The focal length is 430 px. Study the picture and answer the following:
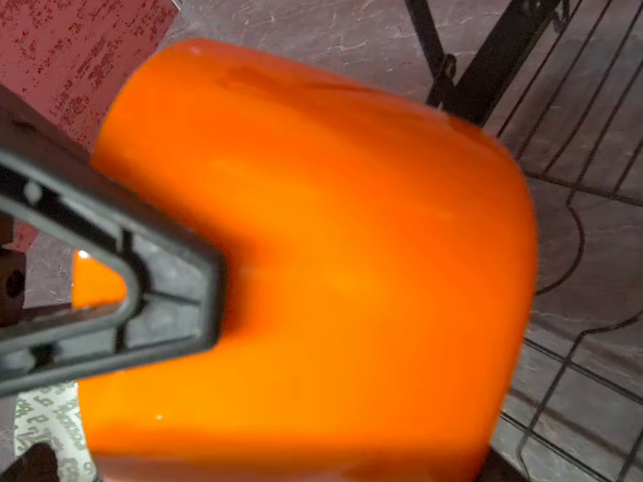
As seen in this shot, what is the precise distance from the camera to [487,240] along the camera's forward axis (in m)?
0.079

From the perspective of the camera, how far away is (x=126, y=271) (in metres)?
0.062

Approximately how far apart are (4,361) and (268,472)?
0.161 feet

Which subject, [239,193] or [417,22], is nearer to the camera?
[239,193]

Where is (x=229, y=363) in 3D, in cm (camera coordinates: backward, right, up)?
(-7.3, -1.6, -1.9)

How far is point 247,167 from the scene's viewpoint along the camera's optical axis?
7.2 centimetres

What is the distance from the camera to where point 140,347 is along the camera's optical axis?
6.5 cm

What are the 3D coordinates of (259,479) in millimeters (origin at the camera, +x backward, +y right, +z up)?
(-81, -12, -41)

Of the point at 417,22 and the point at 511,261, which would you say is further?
the point at 417,22

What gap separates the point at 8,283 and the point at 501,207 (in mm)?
116

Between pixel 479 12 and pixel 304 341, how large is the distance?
1.344 feet

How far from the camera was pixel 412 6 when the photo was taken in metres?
0.208

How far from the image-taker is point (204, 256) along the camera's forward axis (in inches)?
2.49

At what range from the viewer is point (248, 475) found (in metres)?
0.080

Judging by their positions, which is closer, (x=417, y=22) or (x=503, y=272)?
(x=503, y=272)

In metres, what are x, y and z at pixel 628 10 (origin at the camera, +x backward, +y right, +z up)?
(-0.325, 0.202, 0.146)

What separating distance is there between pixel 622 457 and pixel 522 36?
235 millimetres

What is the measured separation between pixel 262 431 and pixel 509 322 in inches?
1.78

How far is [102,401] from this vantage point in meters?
0.074

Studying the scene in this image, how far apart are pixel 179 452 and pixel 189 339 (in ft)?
0.083

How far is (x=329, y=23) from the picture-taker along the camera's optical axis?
1.620 ft
